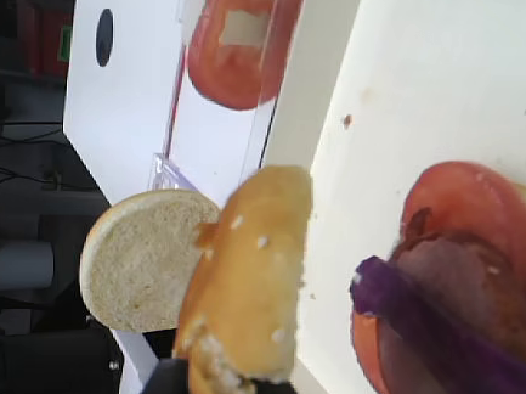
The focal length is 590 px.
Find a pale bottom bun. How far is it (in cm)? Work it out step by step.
Location: (139, 255)
Edge pixels: (114, 327), (166, 189)
Apparent size = √((166 - 114)² + (327 - 189)²) = 147 px
Physical size ≈ 8.7 cm
Depth = focal length × physical size / apparent size = 590 × 8.7 / 147 = 34.9 cm
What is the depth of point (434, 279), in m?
0.181
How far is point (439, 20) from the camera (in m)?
0.227
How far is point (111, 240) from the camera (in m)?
0.321
